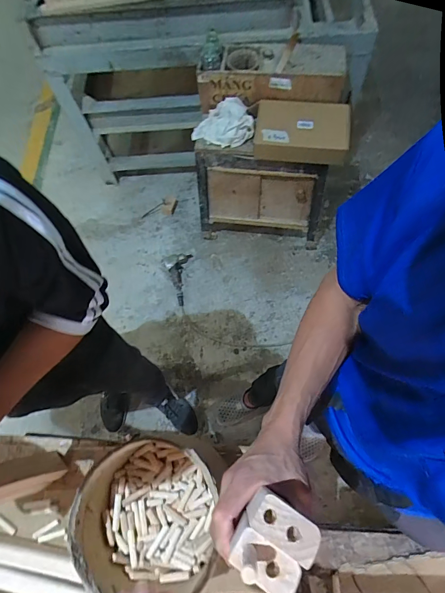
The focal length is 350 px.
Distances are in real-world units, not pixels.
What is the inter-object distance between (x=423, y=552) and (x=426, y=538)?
0.020 m

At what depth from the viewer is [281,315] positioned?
1.543 metres

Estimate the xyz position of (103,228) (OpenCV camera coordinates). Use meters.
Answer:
(-0.602, -0.344, 1.756)

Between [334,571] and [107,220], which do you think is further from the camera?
[107,220]

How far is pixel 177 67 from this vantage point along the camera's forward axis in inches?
50.76

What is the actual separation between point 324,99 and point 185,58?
0.519 meters

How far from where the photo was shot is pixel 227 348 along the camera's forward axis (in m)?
1.495

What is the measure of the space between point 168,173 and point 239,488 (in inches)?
65.29

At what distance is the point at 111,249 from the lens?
1.698 meters

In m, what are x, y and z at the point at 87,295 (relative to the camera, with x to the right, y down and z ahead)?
(-0.184, -0.002, 0.474)

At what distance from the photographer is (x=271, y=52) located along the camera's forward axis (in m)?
1.135

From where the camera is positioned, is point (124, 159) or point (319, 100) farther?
point (124, 159)

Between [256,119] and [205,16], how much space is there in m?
0.365

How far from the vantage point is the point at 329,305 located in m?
0.469

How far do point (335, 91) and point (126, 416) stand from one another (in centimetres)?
141.7

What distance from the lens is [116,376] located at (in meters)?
0.892

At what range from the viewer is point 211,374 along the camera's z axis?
1.464m

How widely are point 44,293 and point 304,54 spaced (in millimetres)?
1156

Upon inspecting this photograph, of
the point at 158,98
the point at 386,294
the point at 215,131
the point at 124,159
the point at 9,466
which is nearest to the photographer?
the point at 386,294

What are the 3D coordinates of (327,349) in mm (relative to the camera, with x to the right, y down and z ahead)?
(135, 68, 448)

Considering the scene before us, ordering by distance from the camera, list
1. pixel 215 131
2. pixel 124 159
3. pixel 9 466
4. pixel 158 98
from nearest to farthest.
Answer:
pixel 9 466
pixel 215 131
pixel 158 98
pixel 124 159

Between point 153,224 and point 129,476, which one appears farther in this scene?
point 153,224

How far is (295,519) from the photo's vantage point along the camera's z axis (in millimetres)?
263
